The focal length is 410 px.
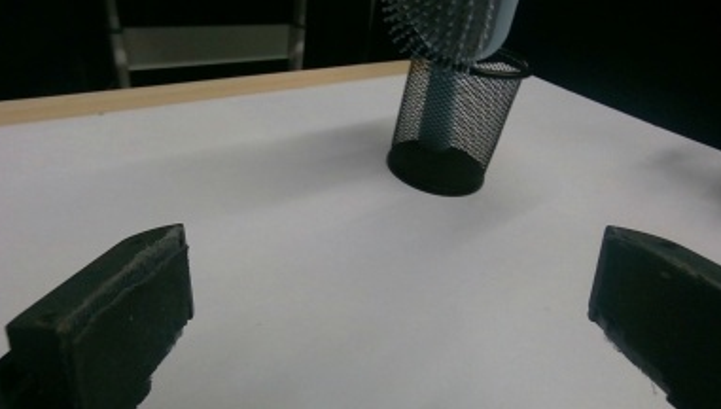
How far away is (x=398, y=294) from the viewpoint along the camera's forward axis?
227 millimetres

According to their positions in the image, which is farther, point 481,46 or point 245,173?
point 245,173

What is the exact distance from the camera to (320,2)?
2049mm

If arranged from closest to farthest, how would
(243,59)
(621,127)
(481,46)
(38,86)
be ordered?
(481,46), (621,127), (38,86), (243,59)

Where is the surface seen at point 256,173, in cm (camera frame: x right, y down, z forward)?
(-7.7, -2.3, 30.2)

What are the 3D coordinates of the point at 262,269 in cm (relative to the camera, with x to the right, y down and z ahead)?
(-5.4, 3.6, 22.5)

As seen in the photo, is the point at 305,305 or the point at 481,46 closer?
the point at 305,305

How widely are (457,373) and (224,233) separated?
0.151 metres

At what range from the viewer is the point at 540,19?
4.132 feet

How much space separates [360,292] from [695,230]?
0.302m

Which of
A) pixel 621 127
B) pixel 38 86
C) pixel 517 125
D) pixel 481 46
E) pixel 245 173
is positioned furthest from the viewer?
pixel 38 86

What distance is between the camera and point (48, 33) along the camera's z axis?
1.039 metres

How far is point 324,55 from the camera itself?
2268mm

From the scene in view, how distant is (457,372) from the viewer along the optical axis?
19.3 cm

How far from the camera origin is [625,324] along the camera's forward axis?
0.080m

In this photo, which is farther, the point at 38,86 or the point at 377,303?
the point at 38,86

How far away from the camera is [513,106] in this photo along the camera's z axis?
1.708 feet

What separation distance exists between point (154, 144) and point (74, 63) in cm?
110.4

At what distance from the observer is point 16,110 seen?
33.3cm

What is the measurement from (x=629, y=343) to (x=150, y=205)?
254 mm

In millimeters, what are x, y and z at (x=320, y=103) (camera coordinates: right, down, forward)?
(-41, -105, 426)

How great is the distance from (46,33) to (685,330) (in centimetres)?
137.8

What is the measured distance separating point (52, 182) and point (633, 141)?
0.572 metres
